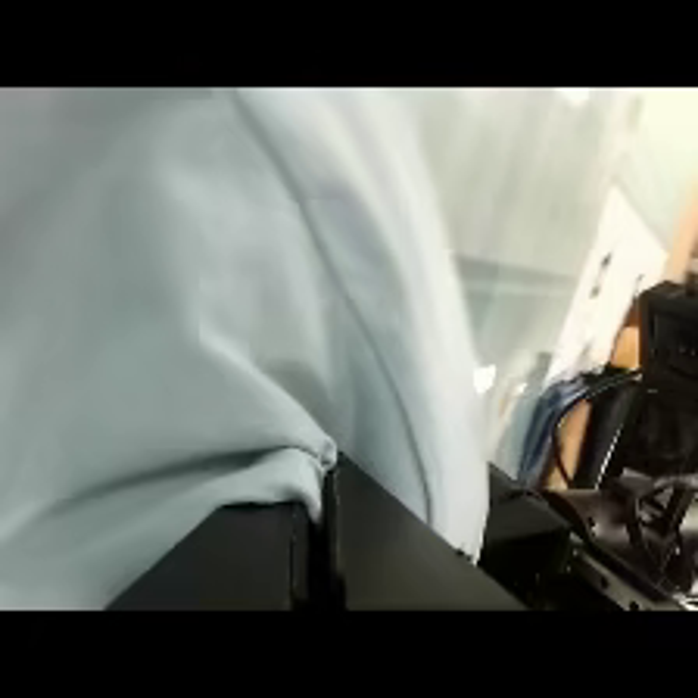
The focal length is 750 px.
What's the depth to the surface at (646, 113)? Around 89.1 cm
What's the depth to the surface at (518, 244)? Around 60.5 cm
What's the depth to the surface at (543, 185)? Around 61.5 cm
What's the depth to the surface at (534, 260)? Around 66.2 cm
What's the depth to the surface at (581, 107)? Around 63.8 cm
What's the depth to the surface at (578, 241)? Around 78.2 cm
